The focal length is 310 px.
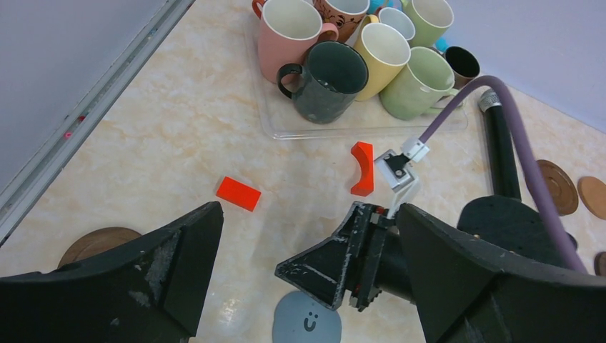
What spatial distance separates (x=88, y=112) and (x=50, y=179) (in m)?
0.097

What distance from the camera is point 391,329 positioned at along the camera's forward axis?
0.384 meters

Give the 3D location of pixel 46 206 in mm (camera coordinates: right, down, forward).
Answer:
(-282, 38, 329)

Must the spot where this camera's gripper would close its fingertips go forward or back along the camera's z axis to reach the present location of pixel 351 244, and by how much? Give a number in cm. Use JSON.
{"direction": "forward", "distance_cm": 12.6}

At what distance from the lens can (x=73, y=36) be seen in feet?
1.194

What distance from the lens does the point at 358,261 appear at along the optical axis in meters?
0.280

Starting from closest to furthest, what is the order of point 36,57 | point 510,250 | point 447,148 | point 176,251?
1. point 176,251
2. point 510,250
3. point 36,57
4. point 447,148

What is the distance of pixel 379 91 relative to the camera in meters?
0.540

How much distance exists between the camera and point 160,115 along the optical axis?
409mm

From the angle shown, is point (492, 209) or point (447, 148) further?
point (447, 148)

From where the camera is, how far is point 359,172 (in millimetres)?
464

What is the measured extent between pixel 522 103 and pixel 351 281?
24.42 inches

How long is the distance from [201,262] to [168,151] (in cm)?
31.0

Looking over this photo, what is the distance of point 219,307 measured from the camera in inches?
13.32

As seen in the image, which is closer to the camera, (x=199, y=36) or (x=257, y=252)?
(x=257, y=252)

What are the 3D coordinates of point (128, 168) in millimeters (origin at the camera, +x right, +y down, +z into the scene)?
(-216, -4, 370)

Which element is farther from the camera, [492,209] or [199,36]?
[199,36]

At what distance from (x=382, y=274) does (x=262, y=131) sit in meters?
0.262

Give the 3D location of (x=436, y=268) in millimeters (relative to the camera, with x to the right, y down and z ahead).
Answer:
(43, 33, 104)

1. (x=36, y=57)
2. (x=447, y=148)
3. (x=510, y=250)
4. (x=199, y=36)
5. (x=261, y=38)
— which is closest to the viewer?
(x=510, y=250)

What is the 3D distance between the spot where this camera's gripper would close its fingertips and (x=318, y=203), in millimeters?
277

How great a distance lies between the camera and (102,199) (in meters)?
0.348

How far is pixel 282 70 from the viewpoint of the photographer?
1.339 ft

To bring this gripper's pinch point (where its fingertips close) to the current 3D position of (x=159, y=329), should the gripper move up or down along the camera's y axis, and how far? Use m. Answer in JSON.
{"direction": "down", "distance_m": 0.026}

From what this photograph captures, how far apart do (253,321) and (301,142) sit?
24.5 centimetres

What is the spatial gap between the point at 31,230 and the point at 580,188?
868mm

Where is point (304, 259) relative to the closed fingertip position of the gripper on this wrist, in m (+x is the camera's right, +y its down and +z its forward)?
(-0.003, 0.067, 0.154)
